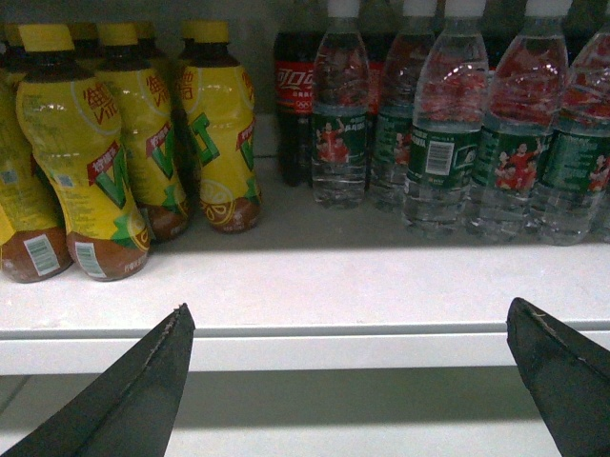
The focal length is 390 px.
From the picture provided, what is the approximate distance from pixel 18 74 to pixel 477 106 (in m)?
0.38

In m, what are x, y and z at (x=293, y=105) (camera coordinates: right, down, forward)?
(-0.026, -0.160, 0.467)

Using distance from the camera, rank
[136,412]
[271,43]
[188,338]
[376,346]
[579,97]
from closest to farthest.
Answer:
[136,412], [188,338], [376,346], [579,97], [271,43]

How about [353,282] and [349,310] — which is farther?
[353,282]

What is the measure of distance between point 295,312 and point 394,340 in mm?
80

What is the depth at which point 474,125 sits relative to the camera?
353mm

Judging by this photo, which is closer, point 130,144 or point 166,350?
point 166,350

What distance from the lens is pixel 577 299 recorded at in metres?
0.33

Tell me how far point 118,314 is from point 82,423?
27.6 centimetres

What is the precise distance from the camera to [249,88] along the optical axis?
35.7cm

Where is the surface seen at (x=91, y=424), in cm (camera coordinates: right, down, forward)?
(-3.7, 3.1, 6.3)

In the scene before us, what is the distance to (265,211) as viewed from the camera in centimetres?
46.6

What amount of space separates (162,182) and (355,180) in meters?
0.21

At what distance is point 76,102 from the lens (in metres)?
0.27

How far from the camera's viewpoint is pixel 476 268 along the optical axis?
0.37m

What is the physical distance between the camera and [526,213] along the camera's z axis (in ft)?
1.29

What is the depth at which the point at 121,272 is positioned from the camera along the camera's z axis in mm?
341

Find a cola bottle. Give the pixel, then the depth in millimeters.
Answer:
(294,105), 467 millimeters
